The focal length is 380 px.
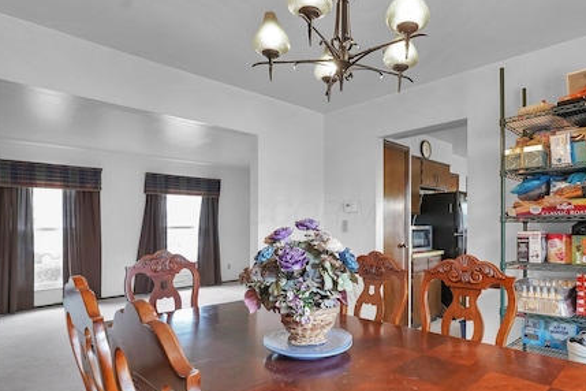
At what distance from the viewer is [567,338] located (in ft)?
6.69

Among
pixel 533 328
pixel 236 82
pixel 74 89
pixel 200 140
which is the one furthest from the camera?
pixel 200 140

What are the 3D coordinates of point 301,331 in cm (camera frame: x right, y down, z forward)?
(3, 48, 133)

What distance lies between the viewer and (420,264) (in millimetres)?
4307

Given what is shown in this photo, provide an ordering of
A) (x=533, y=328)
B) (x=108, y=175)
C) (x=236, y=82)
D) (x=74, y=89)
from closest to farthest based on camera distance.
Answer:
(x=533, y=328) → (x=74, y=89) → (x=236, y=82) → (x=108, y=175)

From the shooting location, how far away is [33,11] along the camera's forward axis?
238 centimetres

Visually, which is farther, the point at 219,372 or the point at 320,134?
the point at 320,134

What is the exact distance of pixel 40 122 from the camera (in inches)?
186

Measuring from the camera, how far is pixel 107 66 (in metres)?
2.80

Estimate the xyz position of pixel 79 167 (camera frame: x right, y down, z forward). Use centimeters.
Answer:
(-327, -42, 636)

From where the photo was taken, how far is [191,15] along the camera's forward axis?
234 centimetres

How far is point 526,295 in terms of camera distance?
6.99 ft

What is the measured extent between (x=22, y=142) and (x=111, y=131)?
1760 mm

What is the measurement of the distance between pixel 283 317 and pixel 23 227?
19.7 ft

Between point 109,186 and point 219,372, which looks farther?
point 109,186

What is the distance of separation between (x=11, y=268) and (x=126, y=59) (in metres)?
4.47

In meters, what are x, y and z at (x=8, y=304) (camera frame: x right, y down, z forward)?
(-3.93, 1.54, 5.75)

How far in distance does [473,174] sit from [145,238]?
19.1 ft

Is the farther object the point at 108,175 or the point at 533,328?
the point at 108,175

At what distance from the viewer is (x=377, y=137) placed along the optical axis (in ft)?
11.8

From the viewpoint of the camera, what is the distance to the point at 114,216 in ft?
22.1

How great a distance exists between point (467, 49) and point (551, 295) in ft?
5.53

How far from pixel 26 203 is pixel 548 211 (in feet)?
21.7
